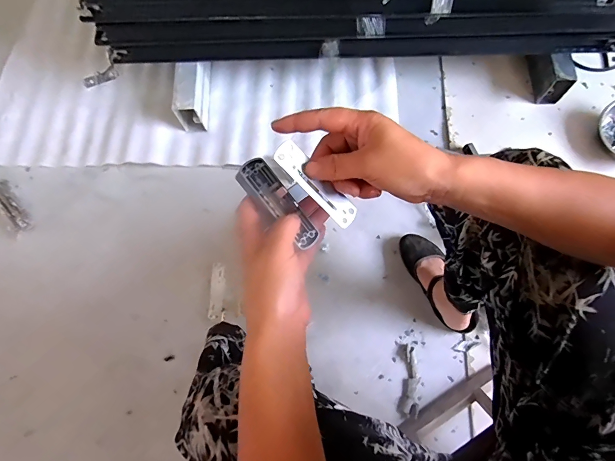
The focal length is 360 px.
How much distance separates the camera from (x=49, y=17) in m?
0.999

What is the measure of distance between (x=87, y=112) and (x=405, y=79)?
0.895 meters

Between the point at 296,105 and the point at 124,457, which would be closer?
the point at 124,457

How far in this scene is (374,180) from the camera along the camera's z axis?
0.305 m

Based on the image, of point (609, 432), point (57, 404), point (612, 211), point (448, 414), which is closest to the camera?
point (612, 211)

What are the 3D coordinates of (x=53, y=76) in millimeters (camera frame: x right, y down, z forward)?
(-679, -416, 1047)

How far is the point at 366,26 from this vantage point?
0.857 metres

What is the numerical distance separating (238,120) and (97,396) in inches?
28.89

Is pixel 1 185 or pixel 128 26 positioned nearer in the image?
pixel 128 26

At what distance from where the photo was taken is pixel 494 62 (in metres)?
1.036

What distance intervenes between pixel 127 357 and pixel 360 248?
1.917 feet

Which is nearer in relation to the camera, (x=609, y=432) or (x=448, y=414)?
(x=609, y=432)

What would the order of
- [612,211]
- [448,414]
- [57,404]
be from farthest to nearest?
[57,404]
[448,414]
[612,211]

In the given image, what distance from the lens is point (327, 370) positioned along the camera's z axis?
808 millimetres

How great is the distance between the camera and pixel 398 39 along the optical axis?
0.897 meters

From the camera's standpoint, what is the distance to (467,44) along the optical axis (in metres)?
0.911

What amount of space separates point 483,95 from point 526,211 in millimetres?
851

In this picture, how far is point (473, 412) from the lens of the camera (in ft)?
2.456

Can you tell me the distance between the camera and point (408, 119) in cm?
102.1

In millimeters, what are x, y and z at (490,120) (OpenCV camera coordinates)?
(516, -308, 980)

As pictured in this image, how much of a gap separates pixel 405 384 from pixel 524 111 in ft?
2.643

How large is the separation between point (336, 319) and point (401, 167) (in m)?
0.593

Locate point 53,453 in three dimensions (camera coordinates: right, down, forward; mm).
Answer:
(-518, 460, 797)
